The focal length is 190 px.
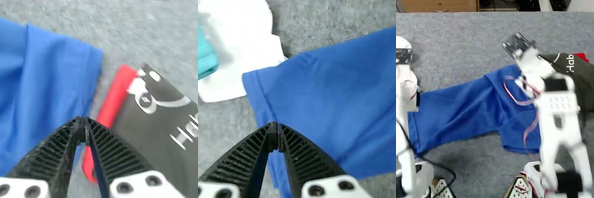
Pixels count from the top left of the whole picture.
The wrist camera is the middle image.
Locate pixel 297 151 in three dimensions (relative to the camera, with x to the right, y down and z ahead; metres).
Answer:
(0.000, 0.027, 0.097)

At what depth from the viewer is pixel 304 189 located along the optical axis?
0.072 metres

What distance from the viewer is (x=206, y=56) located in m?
0.158

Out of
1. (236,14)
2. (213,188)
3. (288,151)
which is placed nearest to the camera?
(213,188)

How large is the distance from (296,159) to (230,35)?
15.9cm

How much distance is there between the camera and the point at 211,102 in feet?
0.689

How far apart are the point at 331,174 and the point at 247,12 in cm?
17.8

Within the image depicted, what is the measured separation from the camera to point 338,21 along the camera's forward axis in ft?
0.639

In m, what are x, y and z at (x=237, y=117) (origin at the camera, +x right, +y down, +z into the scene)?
(-0.068, 0.021, 0.211)

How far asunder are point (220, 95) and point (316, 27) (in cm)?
12.8

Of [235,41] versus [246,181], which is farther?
[235,41]

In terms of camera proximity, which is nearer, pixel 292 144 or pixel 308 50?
pixel 292 144

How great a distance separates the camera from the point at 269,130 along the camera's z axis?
0.385 ft

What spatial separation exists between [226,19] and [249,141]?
0.478ft

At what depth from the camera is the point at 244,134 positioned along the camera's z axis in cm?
21.3

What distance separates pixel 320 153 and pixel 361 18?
0.155 meters

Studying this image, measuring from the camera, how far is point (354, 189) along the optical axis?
75 millimetres

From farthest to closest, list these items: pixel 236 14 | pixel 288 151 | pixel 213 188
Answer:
1. pixel 236 14
2. pixel 288 151
3. pixel 213 188

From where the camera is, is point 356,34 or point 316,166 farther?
point 356,34

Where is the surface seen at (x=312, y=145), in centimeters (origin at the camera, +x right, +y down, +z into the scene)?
(0.8, 2.5, 10.1)

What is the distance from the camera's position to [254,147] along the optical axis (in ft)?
0.337

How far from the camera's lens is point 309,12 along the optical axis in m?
0.195
